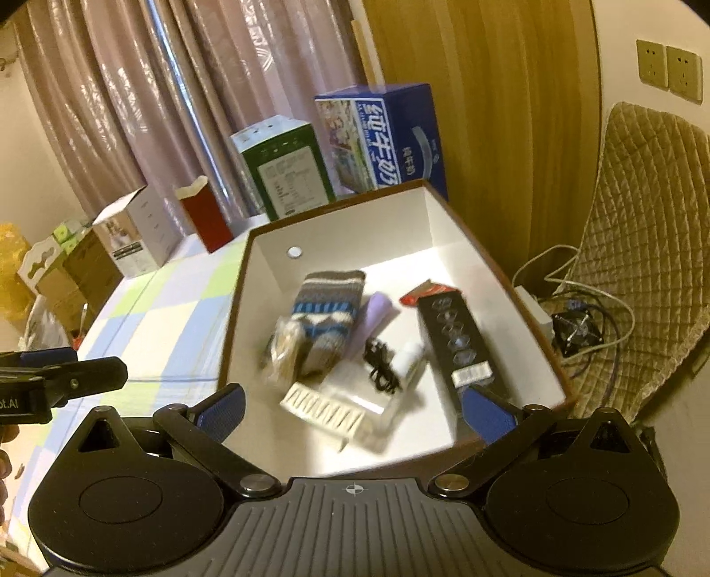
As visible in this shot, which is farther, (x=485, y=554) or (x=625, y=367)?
(x=625, y=367)

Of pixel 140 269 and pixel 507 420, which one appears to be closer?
pixel 507 420

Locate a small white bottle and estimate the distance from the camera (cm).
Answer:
(408, 360), 33.0 cm

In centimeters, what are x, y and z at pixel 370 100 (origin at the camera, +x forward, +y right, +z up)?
(43.7, 2.5, 31.6)

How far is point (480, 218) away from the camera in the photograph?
2.384ft

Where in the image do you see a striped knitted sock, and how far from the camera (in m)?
(329, 306), 0.380 m

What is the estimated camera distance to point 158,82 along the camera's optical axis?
107.5 centimetres

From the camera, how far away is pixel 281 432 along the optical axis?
1.073 feet

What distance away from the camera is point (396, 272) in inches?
18.42

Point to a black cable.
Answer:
(380,364)

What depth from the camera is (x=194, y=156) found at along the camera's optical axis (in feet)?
4.446

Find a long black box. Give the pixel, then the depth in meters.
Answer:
[457,342], 0.262 meters

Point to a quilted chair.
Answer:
(644, 249)

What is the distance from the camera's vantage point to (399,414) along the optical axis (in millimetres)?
317

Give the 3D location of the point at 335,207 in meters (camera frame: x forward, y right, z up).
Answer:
(0.422, -0.024, 0.130)

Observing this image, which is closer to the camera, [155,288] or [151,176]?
[155,288]

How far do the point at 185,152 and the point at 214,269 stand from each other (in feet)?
3.680

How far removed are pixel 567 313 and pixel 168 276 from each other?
93.4 centimetres

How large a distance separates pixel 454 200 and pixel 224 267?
51.2 cm

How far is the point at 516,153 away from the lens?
611 millimetres

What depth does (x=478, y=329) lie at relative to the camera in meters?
0.265

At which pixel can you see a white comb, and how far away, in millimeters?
(326,411), 292 millimeters

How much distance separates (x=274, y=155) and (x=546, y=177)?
604 mm
